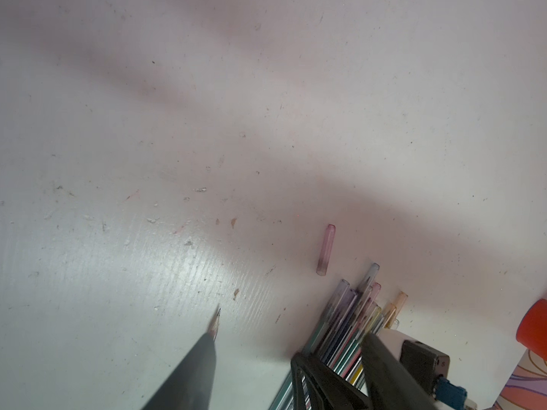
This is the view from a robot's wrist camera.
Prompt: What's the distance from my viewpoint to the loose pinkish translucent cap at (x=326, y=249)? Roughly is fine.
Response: 25 cm

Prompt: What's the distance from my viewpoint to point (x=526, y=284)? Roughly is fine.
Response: 46 cm

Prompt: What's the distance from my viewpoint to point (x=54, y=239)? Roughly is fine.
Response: 16 cm

